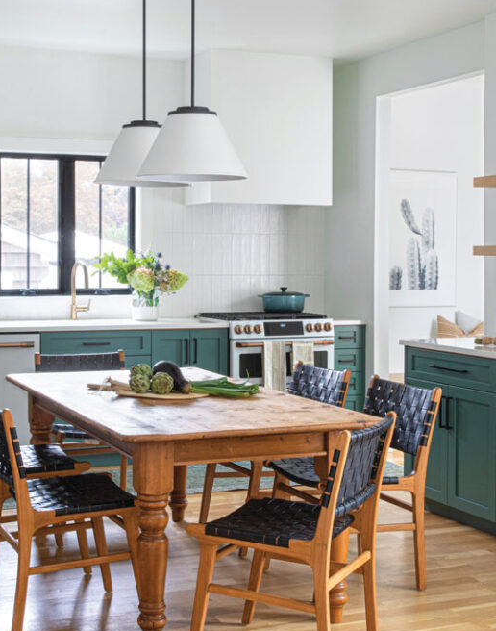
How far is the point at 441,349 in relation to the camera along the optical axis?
17.2 ft

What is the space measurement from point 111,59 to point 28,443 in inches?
107

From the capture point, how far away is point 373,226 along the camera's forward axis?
7.20 meters

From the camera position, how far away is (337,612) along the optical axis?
3775mm

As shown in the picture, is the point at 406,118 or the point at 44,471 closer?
the point at 44,471

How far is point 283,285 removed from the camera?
771 centimetres

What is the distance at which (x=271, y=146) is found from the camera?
706 cm

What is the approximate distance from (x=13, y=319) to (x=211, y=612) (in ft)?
11.8

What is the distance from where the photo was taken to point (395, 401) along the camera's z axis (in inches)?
175

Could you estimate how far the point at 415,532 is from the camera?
166 inches

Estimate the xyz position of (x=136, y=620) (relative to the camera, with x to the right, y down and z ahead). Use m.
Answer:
(-0.41, 1.13, 3.75)

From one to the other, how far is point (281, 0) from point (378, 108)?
1.72m

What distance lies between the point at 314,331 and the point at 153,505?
371 centimetres

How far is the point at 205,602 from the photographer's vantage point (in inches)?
130

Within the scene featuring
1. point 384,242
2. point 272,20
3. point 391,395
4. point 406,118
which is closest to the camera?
point 391,395

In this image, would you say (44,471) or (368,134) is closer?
(44,471)

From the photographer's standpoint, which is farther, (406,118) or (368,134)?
(406,118)

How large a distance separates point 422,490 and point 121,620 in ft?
4.47

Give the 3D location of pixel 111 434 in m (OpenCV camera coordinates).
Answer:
(-0.46, 0.40, 3.43)

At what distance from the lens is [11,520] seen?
3840 mm

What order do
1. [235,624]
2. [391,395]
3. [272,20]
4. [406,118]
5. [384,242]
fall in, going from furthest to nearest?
[406,118]
[384,242]
[272,20]
[391,395]
[235,624]

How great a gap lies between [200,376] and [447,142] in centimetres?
537

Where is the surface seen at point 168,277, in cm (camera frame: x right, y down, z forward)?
(-53, -25, 683)
